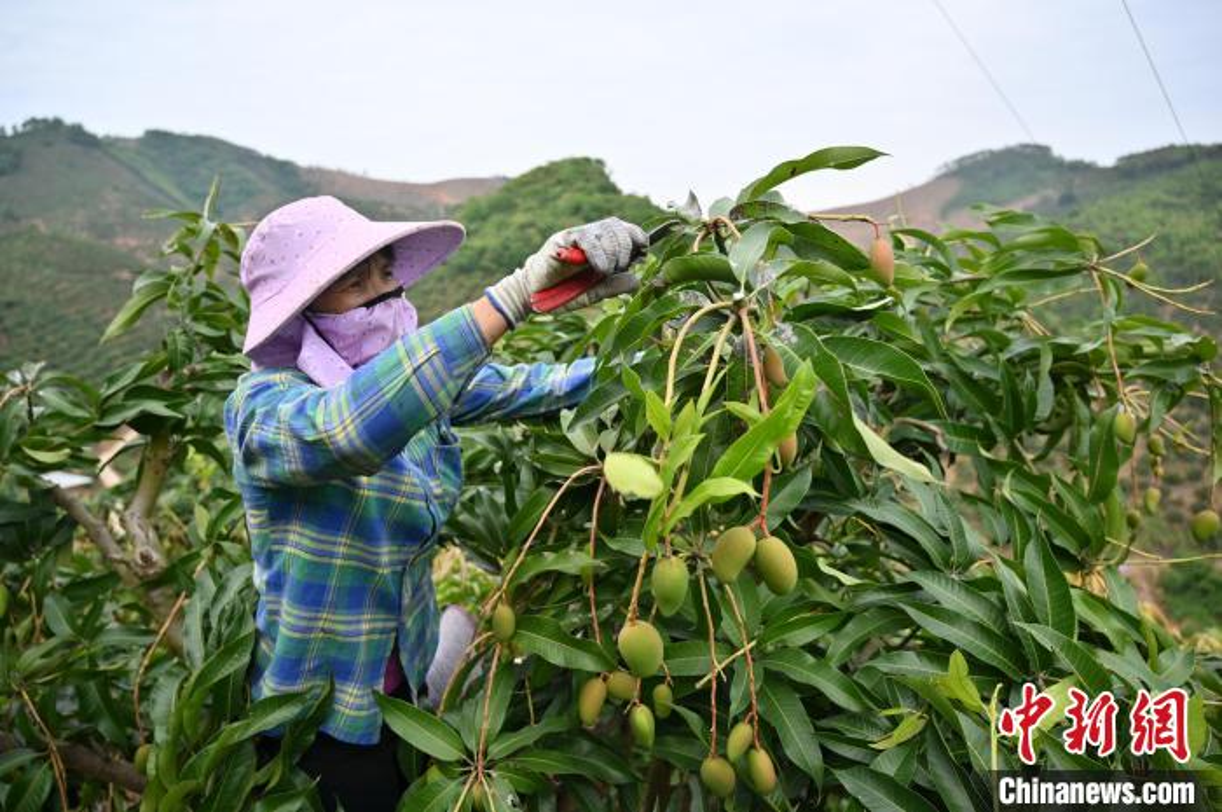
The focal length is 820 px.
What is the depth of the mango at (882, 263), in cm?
84.9
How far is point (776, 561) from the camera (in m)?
0.634
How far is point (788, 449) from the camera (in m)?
0.687
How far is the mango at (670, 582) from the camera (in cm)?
63.1
